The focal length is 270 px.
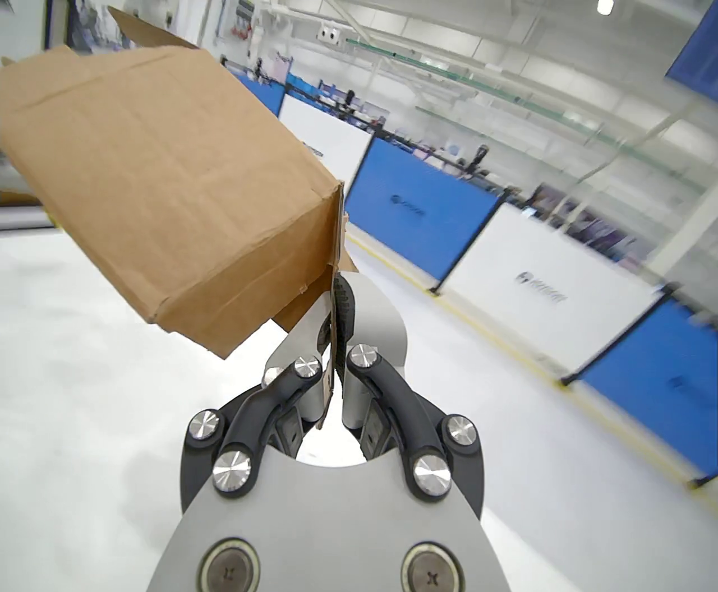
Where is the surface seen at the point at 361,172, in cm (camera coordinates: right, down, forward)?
(15.5, -131.7, 308.2)

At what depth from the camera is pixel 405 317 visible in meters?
2.084

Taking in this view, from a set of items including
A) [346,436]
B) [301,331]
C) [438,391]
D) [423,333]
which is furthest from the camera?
[423,333]

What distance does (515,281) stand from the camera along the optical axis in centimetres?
247.9

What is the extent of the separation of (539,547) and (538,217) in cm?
241.0

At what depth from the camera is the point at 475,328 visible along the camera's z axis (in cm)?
248.5

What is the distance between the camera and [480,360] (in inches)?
81.24

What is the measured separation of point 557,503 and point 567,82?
204.59 inches

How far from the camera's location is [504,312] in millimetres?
2599

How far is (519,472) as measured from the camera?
132.5 cm

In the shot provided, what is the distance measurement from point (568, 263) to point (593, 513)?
70.38 inches

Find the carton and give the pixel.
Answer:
[169, 197]

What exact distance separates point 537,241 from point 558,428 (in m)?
1.496

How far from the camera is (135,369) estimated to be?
12.76 inches

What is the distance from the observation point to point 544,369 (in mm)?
2421

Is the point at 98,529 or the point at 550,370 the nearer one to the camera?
the point at 98,529

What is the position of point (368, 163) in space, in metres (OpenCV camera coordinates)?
(0.228, -1.392, 3.012)

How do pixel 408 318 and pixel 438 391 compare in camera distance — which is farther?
pixel 408 318
